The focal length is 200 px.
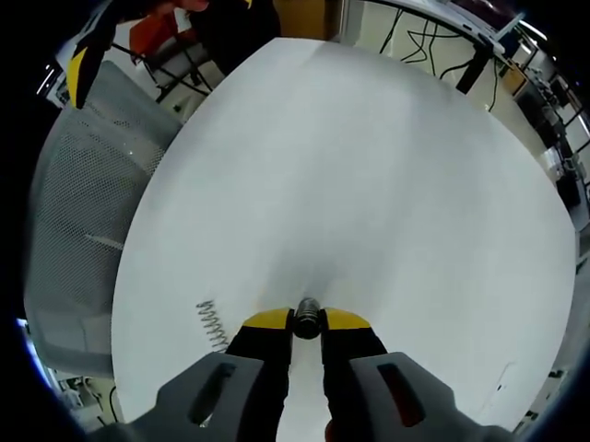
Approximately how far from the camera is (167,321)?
0.141 metres

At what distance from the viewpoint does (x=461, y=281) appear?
0.141 meters

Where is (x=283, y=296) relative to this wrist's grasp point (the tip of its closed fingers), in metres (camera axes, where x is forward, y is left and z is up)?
(0.021, 0.019, 0.005)

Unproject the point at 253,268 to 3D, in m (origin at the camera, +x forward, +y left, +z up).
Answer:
(0.153, 0.040, -0.035)

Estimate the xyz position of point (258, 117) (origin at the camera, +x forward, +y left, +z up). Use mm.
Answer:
(190, 49, 120)

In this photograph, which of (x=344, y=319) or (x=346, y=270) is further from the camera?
(x=346, y=270)

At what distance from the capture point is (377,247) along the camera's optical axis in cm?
15.3

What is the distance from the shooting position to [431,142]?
17.8cm

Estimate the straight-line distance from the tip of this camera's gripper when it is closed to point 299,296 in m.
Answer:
0.023

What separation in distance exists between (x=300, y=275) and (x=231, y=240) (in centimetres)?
6.5

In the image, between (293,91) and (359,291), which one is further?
(293,91)

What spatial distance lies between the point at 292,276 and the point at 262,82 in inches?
9.66

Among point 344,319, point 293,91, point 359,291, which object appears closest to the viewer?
point 344,319

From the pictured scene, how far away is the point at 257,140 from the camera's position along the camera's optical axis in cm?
18.2

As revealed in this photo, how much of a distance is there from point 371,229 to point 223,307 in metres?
0.142

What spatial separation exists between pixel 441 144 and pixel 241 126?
0.236 m

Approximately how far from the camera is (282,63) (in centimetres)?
22.1

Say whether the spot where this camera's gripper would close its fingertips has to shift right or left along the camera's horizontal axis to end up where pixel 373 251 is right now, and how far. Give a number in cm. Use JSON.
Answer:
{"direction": "right", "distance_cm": 5.4}

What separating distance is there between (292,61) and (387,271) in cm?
31.1

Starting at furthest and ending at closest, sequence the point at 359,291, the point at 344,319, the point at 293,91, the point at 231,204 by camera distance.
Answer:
1. the point at 293,91
2. the point at 231,204
3. the point at 359,291
4. the point at 344,319

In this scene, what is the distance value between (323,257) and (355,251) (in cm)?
2.7

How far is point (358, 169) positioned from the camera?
170 mm

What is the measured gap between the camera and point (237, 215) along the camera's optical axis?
0.537 ft

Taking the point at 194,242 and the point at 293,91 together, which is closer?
the point at 194,242

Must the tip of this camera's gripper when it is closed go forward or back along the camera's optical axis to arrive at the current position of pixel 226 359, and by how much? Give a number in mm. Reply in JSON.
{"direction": "back", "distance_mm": 72}

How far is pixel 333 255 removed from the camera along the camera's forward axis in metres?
0.153

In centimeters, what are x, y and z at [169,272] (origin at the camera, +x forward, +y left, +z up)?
(15.3, 13.0, -4.6)
